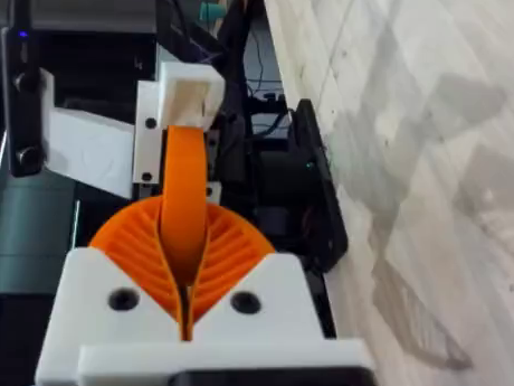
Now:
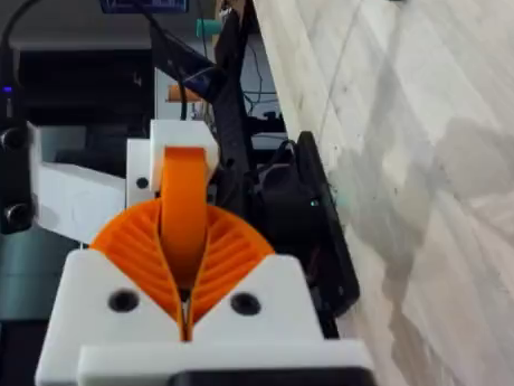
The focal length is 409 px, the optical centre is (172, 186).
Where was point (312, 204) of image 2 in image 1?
[307, 165]
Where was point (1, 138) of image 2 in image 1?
[16, 81]
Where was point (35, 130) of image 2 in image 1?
[48, 75]
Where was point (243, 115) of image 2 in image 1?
[244, 94]
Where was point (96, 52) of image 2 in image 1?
[99, 32]
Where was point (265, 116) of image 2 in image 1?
[265, 98]
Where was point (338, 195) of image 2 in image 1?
[332, 156]
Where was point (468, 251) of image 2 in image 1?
[450, 192]
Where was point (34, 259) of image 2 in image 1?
[28, 235]
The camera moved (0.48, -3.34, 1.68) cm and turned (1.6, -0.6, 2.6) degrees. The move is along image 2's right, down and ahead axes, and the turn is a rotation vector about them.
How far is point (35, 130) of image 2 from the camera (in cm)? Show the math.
Match in image 1: (48, 75)
Lens distortion: small
With the camera's turn undone = (48, 75) rotated by (-1.6, 0.6, -2.6) degrees = (49, 93)
Shift in y = 93 - 130 = -37 px
Pixels from centre = 93 - 186 = -93 px
Depth = (focal length * move down - pixels from centre * move ahead) / shift = (409 * (-3.34) - (-93) * 1.68) / (-37) = (-1366.06 - (-156.24)) / (-37) = -1209.82 / (-37) = 32.7 cm
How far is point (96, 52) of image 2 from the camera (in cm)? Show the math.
Match in image 1: (99, 32)
Lens distortion: small
With the camera's turn undone = (99, 32) rotated by (-1.6, 0.6, -2.6) degrees = (98, 48)
Shift in y = 48 - 52 = -4 px, too small to triangulate
Depth ~ 365.6 cm
